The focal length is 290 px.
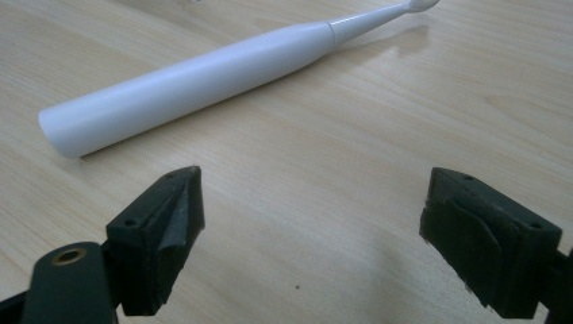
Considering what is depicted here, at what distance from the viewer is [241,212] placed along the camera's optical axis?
0.132 m

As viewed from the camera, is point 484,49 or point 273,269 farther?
point 484,49

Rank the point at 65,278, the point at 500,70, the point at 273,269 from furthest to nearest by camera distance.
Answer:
the point at 500,70 > the point at 273,269 > the point at 65,278

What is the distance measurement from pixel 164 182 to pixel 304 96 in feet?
0.338

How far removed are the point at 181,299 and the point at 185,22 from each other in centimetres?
17.2

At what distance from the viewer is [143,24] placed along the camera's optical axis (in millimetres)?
196

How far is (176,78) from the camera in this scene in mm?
146

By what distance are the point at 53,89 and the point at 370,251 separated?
19.4 centimetres

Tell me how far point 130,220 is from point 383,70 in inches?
6.22

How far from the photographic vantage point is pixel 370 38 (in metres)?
0.188

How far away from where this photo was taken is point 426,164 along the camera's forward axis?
0.144 metres

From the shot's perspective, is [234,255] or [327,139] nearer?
[234,255]

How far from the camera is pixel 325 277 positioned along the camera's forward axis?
0.119 metres

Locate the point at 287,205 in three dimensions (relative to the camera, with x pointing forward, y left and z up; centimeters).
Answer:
(13.4, -0.1, -2.0)

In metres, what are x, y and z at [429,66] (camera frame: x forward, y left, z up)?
(0.175, -0.086, 0.058)

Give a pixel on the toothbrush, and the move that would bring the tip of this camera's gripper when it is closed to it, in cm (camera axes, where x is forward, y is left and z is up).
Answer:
(196,81), offset (3.5, 5.4, 4.9)

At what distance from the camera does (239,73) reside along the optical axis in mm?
152

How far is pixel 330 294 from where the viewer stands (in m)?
0.116
